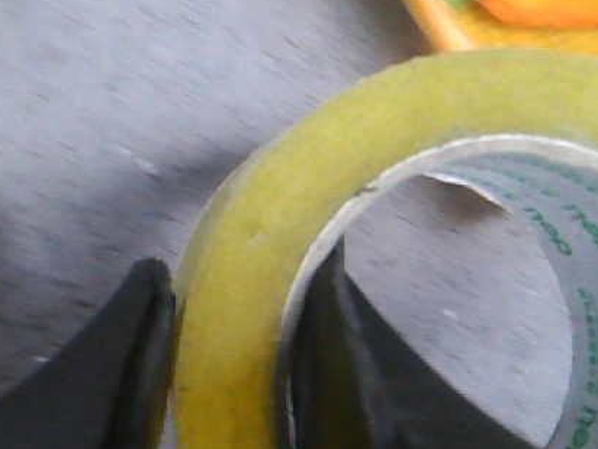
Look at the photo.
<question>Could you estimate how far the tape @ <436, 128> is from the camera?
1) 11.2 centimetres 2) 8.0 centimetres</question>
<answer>1</answer>
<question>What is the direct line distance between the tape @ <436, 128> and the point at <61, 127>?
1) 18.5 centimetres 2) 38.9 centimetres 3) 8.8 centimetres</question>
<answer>1</answer>
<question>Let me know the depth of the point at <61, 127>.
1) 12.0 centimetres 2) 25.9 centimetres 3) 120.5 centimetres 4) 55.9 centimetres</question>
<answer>2</answer>
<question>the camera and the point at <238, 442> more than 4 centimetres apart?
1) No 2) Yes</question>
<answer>2</answer>
